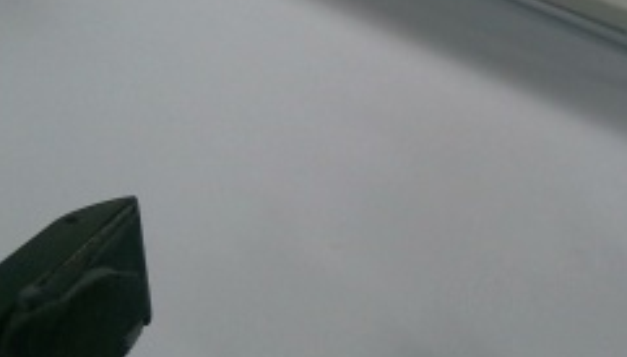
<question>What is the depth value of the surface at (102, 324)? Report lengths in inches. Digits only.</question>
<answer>3.0</answer>
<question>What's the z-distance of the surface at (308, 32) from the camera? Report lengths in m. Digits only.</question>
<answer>0.243</answer>
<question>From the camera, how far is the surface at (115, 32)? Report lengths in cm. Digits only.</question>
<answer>26.1</answer>
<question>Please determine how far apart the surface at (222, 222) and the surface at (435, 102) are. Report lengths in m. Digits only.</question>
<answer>0.089</answer>
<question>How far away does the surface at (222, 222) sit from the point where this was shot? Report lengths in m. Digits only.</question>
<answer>0.190</answer>
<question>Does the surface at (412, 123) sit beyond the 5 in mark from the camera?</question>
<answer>yes</answer>
